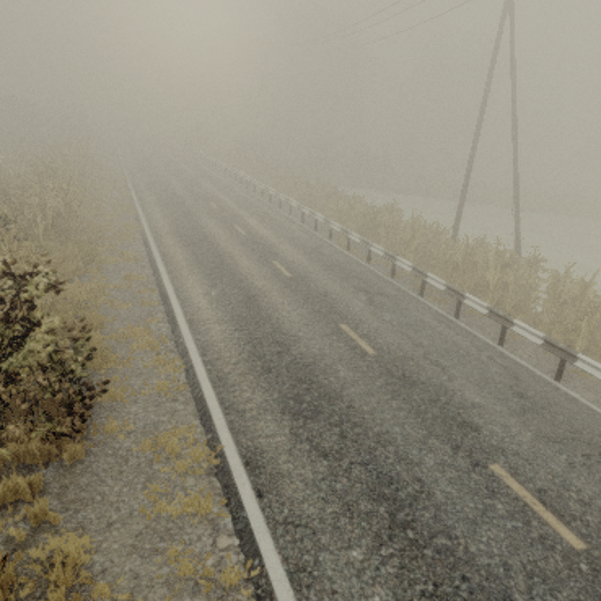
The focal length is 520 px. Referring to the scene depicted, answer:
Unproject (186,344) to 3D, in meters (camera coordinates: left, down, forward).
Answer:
(2.33, 0.96, 11.05)

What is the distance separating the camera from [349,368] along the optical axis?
404 inches

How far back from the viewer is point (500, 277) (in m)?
15.4

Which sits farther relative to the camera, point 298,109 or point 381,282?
point 298,109

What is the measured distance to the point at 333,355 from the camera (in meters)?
10.8

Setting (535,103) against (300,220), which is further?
(535,103)

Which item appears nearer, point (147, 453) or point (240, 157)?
point (147, 453)

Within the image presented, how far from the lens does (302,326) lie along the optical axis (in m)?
12.3

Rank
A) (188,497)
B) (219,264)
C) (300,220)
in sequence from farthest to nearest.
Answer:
(300,220), (219,264), (188,497)

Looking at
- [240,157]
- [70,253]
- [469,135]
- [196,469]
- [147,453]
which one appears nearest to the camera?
[196,469]

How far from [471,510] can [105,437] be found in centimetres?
538

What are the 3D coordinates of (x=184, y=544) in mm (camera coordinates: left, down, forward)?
(1328, 2848, 5960)

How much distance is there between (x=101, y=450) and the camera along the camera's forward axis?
760 cm

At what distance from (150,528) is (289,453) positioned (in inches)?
83.9

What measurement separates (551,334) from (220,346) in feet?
30.0

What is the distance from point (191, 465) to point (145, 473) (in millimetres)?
602

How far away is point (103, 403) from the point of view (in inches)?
348

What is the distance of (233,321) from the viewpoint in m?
12.3

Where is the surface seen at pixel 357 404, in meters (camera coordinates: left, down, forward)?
(-1.01, 1.84, 8.90)

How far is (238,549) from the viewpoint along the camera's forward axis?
5.89 metres

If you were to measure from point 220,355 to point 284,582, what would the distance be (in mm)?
5716
